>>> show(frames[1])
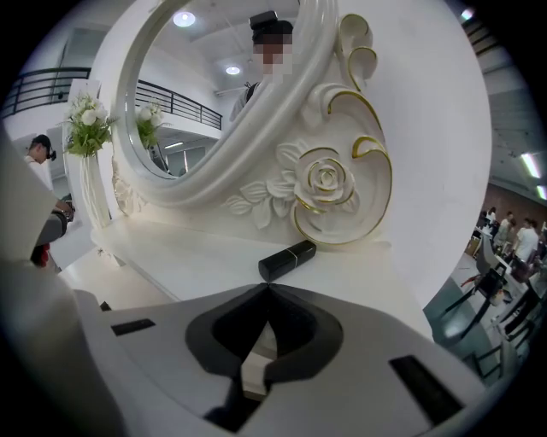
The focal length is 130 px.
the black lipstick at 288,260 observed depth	0.135 meters
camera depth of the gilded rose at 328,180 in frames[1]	0.117 meters
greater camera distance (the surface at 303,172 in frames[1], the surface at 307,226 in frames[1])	The surface at 307,226 in frames[1]
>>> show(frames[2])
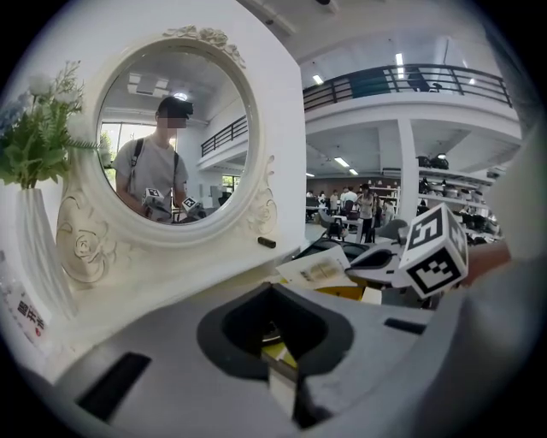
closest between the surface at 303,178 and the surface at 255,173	The surface at 255,173
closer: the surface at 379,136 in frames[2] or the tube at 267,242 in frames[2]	The tube at 267,242 in frames[2]
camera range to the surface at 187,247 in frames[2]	0.283 meters
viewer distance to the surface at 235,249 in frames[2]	0.397 meters
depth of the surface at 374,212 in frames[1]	0.126 meters
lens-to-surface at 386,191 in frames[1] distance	0.114 meters
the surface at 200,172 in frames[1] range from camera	0.153 meters
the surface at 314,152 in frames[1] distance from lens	0.119 meters
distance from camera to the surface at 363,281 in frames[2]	0.176 meters
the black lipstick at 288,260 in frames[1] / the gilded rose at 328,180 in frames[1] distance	0.092 meters
